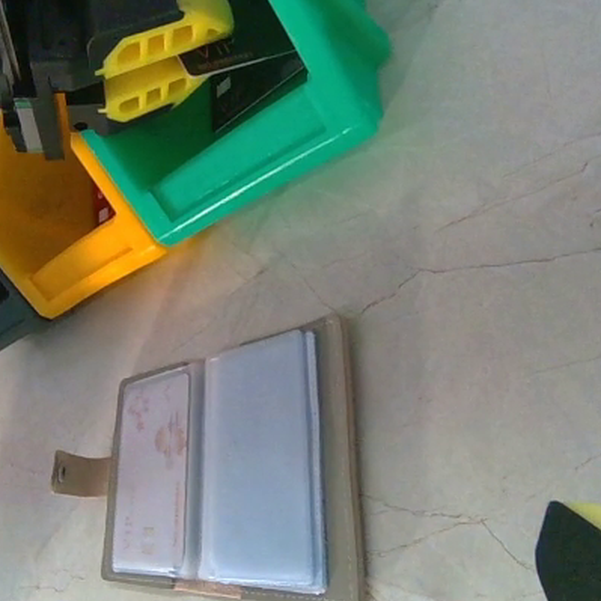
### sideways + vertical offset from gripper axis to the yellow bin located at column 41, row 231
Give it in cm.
It's 12.6 centimetres left and 4.6 centimetres down in the gripper's frame.

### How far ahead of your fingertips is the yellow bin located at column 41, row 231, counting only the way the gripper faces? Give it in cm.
28.7 centimetres or so.

